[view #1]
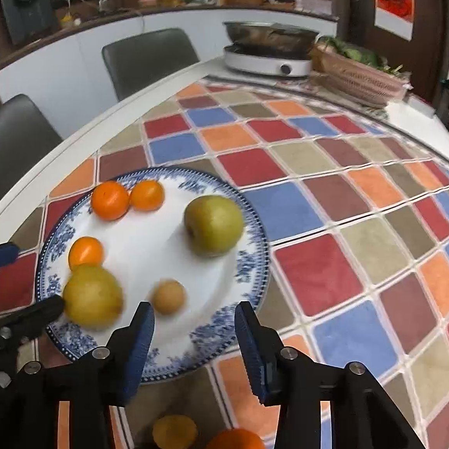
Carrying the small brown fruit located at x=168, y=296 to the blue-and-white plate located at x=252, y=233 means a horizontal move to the right in the frame.
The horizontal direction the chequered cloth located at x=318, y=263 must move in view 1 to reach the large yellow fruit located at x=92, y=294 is left.
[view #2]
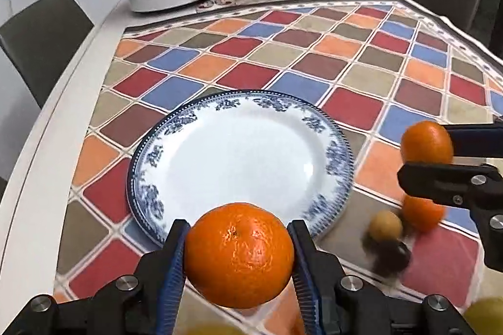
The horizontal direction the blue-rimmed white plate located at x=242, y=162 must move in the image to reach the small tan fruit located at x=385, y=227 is right.
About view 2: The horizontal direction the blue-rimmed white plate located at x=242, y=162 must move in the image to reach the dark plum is right.
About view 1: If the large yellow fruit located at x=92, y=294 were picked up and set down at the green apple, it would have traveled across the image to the right.
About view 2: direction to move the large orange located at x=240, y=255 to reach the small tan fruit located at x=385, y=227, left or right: right
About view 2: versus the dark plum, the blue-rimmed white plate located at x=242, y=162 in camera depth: farther
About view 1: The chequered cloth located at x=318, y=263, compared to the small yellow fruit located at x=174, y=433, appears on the right side in the image.
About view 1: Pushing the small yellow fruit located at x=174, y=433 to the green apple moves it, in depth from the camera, farther
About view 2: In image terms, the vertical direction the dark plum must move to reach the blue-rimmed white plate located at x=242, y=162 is up.
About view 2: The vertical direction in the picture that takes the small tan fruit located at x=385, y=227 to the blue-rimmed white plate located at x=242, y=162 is up.
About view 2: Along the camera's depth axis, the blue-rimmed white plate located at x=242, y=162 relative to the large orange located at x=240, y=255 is farther.
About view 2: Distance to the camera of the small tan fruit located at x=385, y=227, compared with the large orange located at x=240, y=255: farther.
